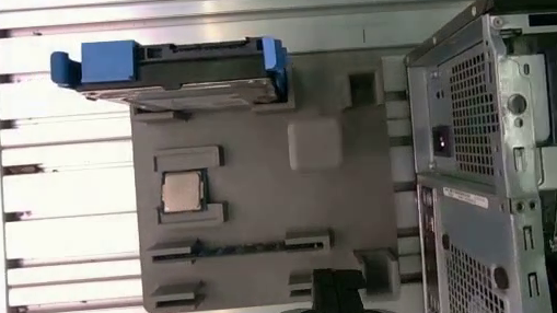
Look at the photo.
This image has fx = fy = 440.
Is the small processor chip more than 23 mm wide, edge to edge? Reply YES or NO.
YES
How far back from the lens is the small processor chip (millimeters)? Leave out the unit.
357
